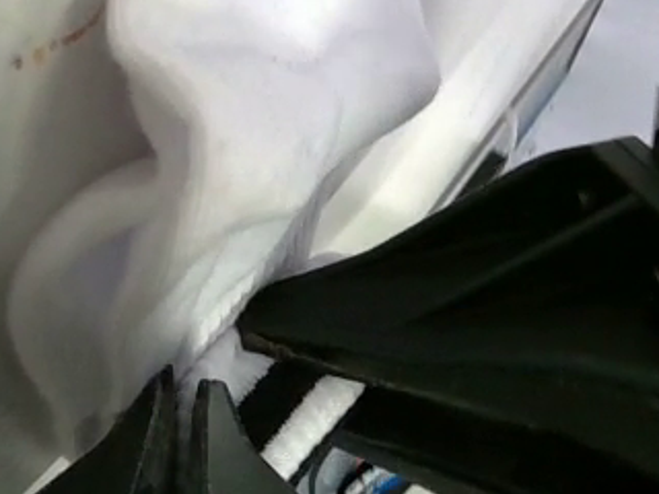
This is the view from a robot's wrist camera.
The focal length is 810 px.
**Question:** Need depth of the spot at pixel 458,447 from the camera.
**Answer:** 0.158 m

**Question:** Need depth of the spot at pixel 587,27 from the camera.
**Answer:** 0.613 m

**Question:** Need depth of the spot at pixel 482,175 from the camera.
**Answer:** 0.459 m

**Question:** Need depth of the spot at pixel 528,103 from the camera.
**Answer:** 0.507 m

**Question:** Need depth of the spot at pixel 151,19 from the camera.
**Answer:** 0.086 m

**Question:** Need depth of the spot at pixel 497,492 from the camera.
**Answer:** 0.150 m

